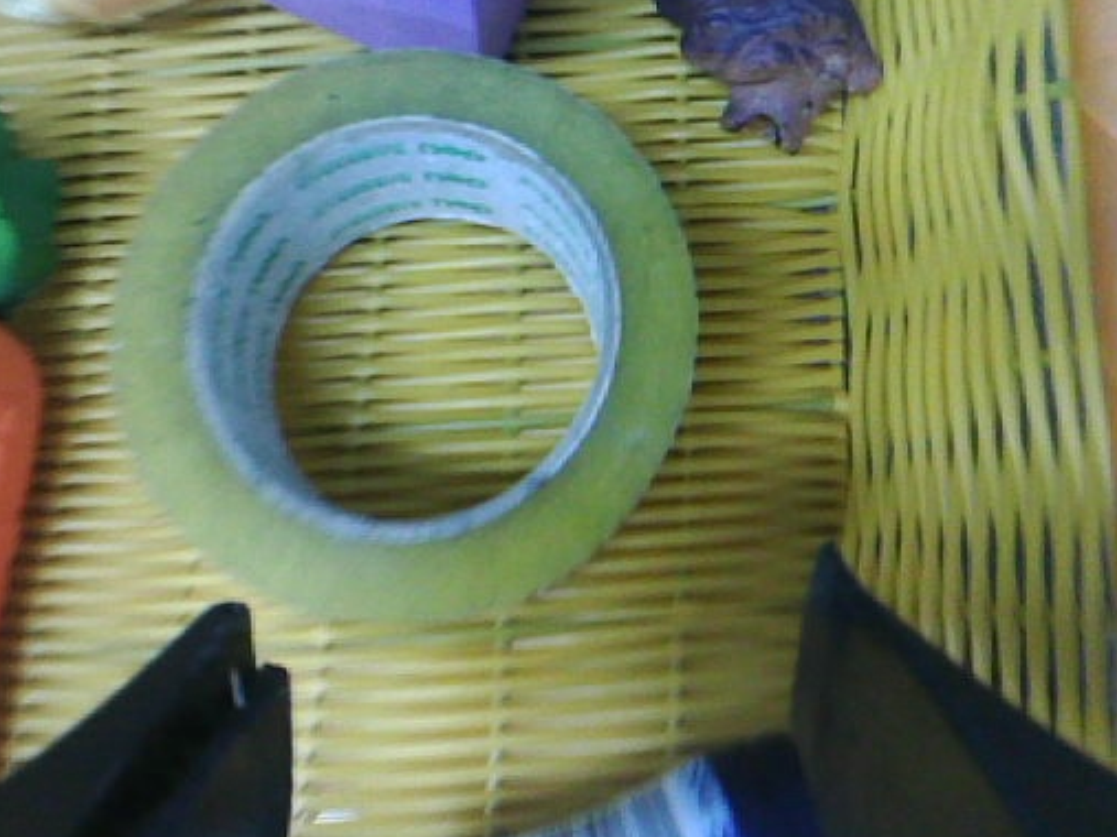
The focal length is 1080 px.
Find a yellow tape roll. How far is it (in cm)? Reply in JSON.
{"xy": [366, 144], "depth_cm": 21.8}
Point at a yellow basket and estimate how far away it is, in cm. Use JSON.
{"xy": [939, 368], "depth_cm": 22.1}
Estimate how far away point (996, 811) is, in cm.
7.2
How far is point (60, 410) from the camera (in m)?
0.26
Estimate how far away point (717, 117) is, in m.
0.26
